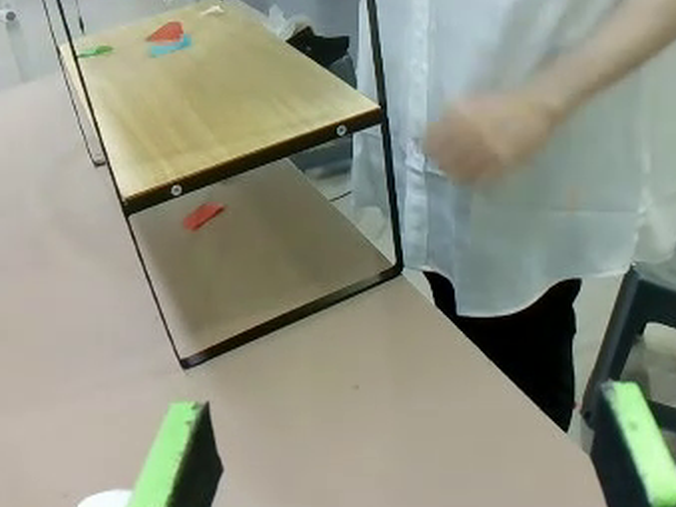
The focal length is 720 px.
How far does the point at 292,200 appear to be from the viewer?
744 mm

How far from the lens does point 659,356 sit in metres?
1.51

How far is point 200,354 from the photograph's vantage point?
1.871 feet

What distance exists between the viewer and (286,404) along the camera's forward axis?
523mm

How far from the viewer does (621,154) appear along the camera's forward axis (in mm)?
642

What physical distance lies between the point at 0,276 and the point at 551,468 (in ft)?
1.84

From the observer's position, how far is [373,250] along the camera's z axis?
656 mm

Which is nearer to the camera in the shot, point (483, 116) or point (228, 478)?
point (228, 478)

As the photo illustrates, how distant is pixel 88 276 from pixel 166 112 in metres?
0.21

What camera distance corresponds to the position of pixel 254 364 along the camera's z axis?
56.1 cm

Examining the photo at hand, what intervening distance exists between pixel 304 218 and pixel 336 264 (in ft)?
0.28

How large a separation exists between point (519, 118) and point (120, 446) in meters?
0.40

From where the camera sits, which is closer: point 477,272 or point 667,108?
point 667,108

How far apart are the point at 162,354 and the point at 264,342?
0.281 feet

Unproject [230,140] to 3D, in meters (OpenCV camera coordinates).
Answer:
(-0.079, -0.081, 0.516)

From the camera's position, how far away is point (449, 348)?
54.8 centimetres

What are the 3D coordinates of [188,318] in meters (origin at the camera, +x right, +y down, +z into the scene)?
(-0.130, 0.057, 0.613)

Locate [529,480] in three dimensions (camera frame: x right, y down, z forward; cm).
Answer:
(12.2, 14.8, 44.0)

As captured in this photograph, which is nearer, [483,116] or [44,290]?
[483,116]

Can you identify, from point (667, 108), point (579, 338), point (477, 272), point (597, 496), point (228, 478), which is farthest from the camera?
point (579, 338)

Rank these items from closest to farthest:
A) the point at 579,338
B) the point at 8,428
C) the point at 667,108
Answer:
the point at 8,428
the point at 667,108
the point at 579,338

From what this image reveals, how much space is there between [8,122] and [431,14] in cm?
69.1

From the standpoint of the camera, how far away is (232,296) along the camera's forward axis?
63.1 cm
